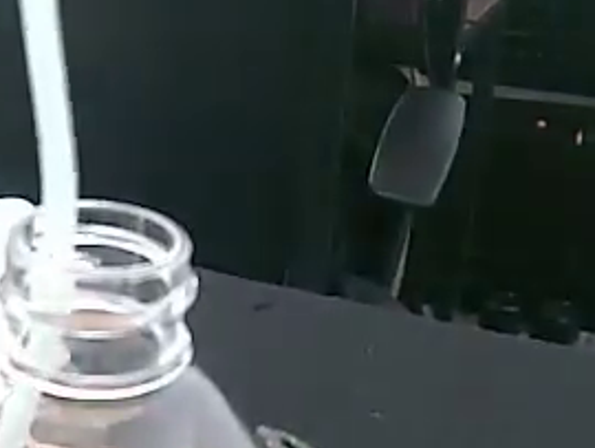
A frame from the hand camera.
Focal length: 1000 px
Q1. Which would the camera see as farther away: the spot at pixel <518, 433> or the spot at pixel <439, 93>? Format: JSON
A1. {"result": "spot at pixel <439, 93>"}

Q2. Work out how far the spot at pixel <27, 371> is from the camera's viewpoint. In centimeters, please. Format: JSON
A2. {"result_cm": 10.6}

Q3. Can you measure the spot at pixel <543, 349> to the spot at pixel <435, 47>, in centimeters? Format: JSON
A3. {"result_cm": 81.2}

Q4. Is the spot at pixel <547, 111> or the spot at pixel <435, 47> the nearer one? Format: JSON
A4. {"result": "spot at pixel <435, 47>"}

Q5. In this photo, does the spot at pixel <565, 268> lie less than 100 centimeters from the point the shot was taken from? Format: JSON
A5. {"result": false}

